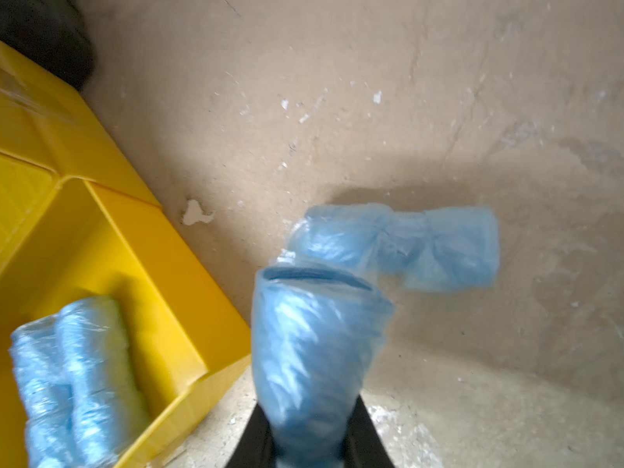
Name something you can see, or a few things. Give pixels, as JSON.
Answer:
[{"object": "light blue roll", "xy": [314, 332]}]

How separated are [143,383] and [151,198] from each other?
0.450 feet

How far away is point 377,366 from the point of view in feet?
0.513

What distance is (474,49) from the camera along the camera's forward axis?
0.561 ft

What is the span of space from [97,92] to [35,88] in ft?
0.290

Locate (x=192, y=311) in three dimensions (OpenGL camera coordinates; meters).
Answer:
(-0.067, -0.041, -0.146)

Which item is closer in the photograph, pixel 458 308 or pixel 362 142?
pixel 458 308

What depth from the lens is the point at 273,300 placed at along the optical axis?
0.250 ft

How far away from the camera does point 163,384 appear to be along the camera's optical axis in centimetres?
19.7

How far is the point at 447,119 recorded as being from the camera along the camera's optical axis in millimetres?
169

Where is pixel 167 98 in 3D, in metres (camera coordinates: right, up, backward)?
(-0.140, 0.121, -0.249)

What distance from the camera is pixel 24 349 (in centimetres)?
18.9

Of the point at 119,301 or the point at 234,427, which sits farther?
the point at 119,301

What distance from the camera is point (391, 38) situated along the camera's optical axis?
0.621ft

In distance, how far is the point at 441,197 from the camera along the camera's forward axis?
16.2cm

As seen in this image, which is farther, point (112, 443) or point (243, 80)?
point (243, 80)

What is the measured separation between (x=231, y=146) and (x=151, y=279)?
0.121m

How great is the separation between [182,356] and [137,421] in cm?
4.4
